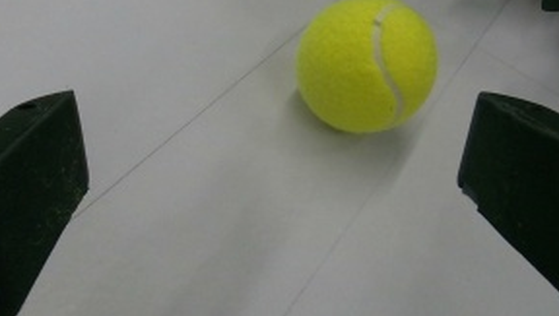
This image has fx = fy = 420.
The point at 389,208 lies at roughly 20.9cm from the camera.
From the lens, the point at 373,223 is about 20.2cm away.
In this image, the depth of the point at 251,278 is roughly 17.4cm.
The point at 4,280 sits 6.4cm from the camera.
